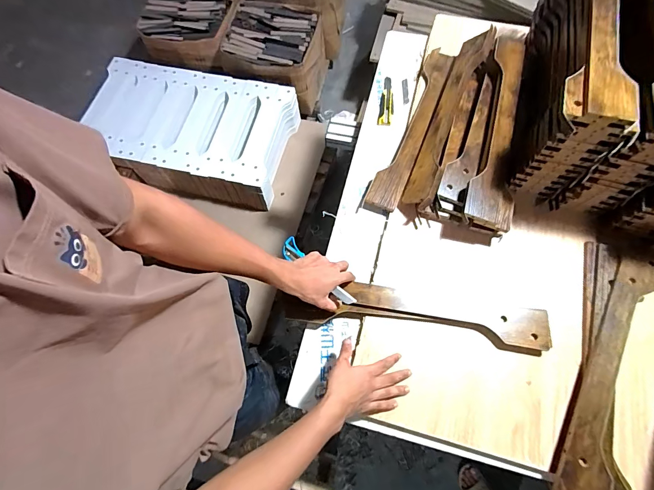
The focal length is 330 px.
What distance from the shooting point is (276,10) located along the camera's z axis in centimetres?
162.4

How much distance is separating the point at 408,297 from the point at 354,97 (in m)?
1.729

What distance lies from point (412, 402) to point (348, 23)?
228.9 centimetres

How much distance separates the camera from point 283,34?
1561 millimetres

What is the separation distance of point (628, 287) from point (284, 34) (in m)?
1.608

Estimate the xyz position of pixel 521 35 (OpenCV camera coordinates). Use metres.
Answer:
(0.602, -0.650, 1.034)

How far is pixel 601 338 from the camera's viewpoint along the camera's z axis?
669 millimetres

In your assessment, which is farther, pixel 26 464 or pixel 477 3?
pixel 477 3

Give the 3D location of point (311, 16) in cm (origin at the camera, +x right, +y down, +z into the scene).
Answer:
(-7.4, -109.8, 160.1)

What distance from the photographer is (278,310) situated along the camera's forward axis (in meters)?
1.346

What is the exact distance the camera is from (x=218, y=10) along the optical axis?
1639 millimetres

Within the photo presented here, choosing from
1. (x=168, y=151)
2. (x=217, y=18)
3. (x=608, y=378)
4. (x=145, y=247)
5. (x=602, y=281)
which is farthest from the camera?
(x=217, y=18)

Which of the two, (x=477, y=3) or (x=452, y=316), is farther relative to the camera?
(x=477, y=3)

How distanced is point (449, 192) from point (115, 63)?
1.735 m

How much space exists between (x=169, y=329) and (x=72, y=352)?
0.133m

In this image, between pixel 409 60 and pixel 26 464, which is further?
pixel 409 60

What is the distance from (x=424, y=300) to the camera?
725 mm

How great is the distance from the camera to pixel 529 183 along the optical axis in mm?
791

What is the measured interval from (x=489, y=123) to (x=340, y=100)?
1291mm

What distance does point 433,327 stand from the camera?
0.749 m

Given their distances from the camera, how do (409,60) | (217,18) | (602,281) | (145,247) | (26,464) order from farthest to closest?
(217,18), (409,60), (602,281), (145,247), (26,464)

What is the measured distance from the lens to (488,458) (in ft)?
2.071

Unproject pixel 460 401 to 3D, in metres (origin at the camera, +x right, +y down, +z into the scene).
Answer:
(0.274, 0.321, 0.683)
